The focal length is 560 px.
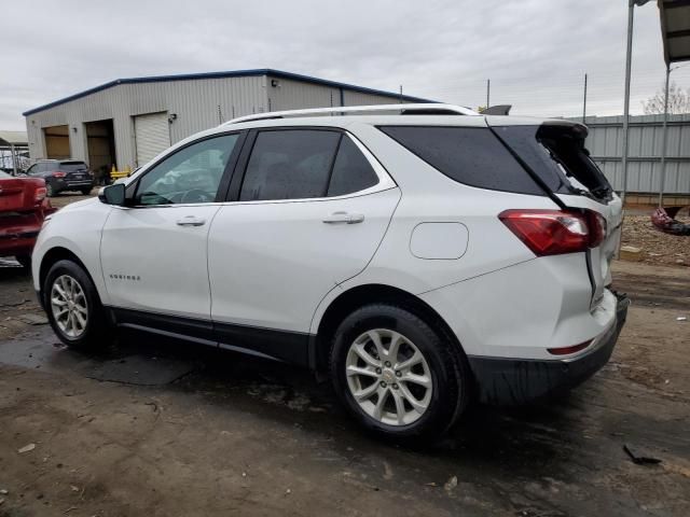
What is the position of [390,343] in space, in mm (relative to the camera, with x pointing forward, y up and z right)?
(2906, -438, 237)

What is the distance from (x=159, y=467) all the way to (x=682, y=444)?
2.78 metres

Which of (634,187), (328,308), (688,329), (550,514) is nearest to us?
(550,514)

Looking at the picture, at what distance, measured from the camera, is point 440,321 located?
2787 millimetres

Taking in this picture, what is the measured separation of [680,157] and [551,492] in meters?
15.3

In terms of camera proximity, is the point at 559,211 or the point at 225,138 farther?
the point at 225,138

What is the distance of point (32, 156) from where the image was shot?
40969 millimetres

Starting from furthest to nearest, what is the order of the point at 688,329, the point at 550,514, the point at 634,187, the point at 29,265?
1. the point at 634,187
2. the point at 29,265
3. the point at 688,329
4. the point at 550,514

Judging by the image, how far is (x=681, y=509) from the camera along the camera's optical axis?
8.06ft

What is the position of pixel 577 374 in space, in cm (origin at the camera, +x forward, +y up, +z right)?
(259, -53, 107)

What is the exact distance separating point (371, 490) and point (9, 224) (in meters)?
6.53

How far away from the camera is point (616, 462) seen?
2865 millimetres

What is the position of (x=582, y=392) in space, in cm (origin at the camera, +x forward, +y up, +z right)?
(373, -89, 158)

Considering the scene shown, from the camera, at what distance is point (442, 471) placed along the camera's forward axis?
9.12 ft

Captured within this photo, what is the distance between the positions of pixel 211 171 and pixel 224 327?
1062 mm

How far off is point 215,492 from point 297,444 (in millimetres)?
564

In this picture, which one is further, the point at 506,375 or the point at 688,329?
the point at 688,329

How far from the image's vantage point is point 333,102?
2750 cm

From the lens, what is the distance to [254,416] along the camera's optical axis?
3.41m

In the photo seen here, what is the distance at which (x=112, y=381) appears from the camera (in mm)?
3979

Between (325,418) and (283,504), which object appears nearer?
(283,504)

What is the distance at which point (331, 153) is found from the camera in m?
3.24

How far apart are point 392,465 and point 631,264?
22.3ft
